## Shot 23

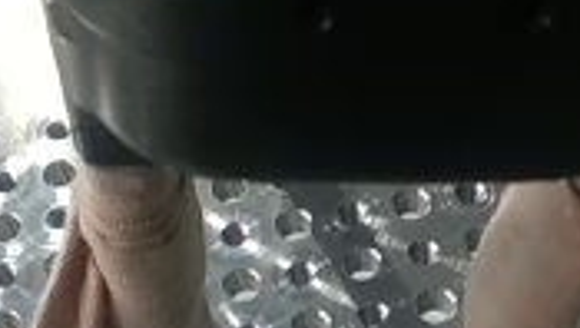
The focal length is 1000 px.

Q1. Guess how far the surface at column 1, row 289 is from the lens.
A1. 9.4 in

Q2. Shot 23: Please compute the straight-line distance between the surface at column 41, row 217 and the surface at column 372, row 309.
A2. 3.4 in

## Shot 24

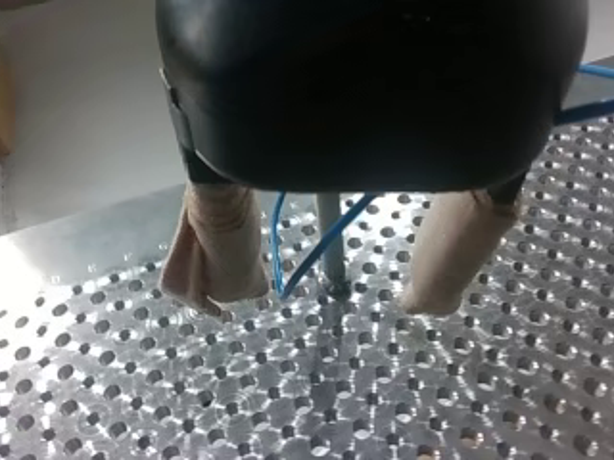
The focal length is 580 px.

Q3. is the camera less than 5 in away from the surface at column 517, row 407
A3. no

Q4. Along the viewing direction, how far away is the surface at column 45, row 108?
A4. 66.4 in

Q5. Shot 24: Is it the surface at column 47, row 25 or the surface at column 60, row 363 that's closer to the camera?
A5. the surface at column 60, row 363

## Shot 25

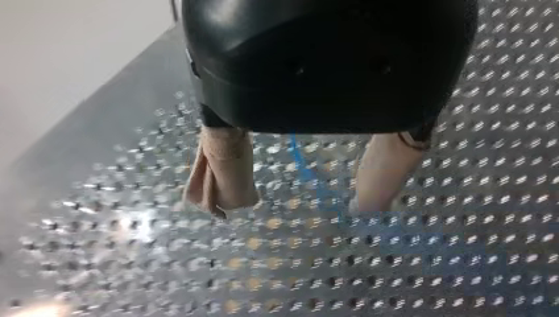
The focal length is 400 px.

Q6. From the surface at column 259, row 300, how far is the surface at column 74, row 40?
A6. 10.0 in

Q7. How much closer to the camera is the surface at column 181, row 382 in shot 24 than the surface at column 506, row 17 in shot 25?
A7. 2.5 in

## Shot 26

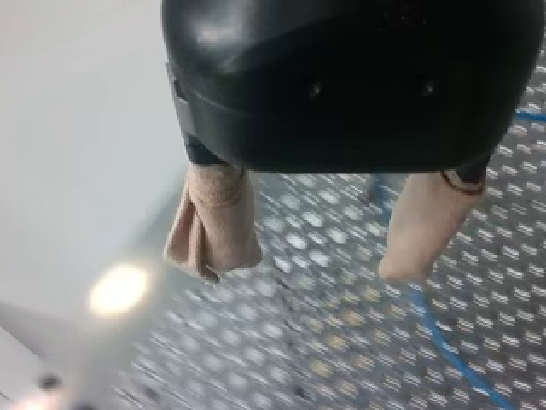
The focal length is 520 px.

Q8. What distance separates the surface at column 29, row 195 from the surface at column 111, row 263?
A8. 3.1 in

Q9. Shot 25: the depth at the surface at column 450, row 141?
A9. 12.2 in

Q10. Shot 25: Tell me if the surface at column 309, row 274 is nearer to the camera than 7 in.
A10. no

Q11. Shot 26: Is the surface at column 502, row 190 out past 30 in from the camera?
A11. no

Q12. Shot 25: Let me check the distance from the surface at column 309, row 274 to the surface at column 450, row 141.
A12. 5.8 in

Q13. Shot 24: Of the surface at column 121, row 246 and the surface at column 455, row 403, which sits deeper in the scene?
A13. the surface at column 121, row 246

